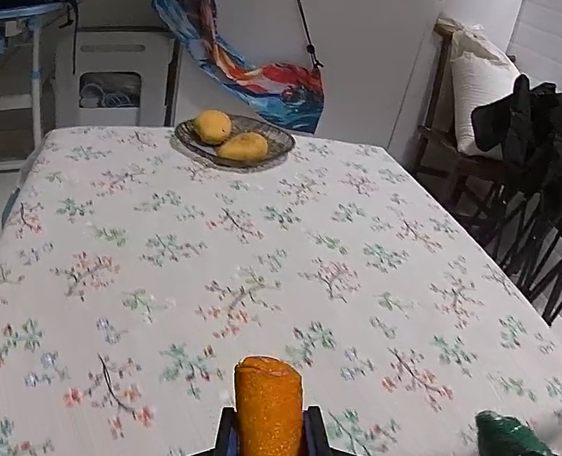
Pixel (125,232) is at a depth of 0.35 m.
The z-distance from the camera to pixel (103,69) is 1.17 m.
The distance from the camera to pixel (454,322) is 0.34 m.
